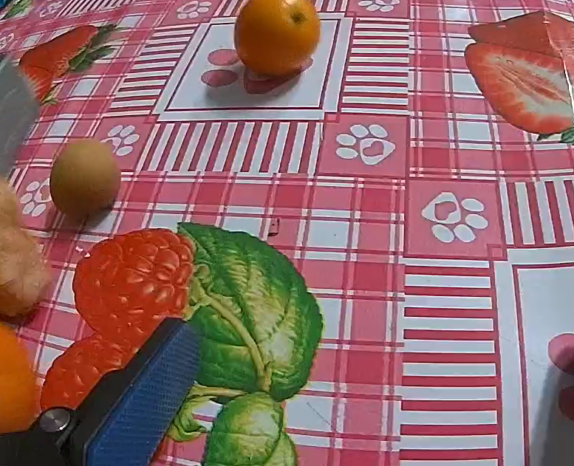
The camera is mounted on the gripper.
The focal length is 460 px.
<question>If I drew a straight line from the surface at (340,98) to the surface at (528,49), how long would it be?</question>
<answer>8.6 cm</answer>
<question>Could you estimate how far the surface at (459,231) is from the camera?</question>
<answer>12.6 cm</answer>
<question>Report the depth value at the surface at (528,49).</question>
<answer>16.2 cm</answer>
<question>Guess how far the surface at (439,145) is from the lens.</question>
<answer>14.4 cm</answer>
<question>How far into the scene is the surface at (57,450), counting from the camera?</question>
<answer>7.0 cm</answer>
